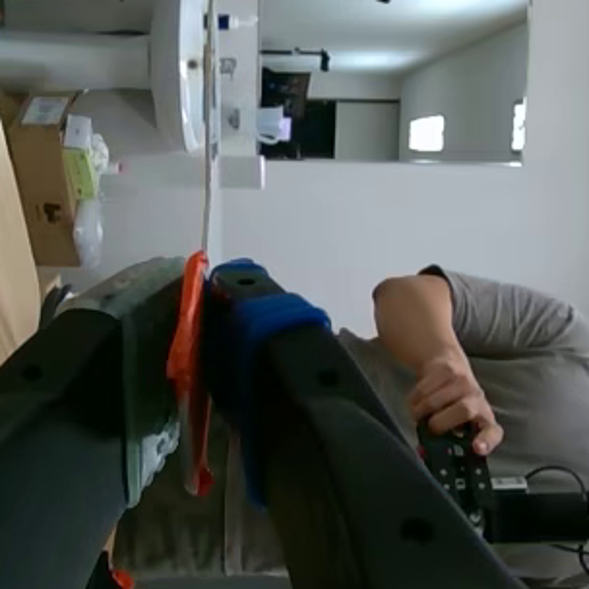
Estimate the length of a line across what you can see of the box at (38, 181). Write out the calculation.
Real span ≈ 47.5 cm
Opposite edges: (37, 95), (39, 264)
Apparent span = √((39 − 37)² + (264 − 95)²) = 169 px
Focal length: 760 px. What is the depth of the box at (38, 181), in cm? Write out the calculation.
Depth = focal length × real span / apparent span = 760 × 47.5 / 169 = 213.6 cm
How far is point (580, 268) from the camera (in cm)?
245.5
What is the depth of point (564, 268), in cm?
245.8
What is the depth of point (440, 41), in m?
2.61
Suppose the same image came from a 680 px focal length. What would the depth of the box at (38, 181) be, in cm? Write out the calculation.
Depth = focal length × real span / apparent span = 680 × 47.5 / 169 = 191.1 cm
